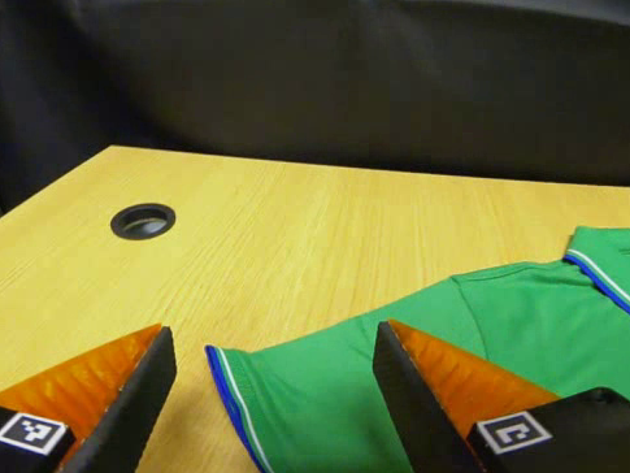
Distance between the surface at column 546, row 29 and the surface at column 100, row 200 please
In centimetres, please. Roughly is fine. 42 centimetres
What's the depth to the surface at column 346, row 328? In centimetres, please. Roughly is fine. 22 centimetres
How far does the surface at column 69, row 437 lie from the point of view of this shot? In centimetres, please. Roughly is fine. 7 centimetres
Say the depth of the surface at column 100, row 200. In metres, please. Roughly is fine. 0.32 metres
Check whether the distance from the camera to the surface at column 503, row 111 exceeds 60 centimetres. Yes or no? no
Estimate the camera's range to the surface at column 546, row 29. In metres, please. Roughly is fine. 0.28 metres
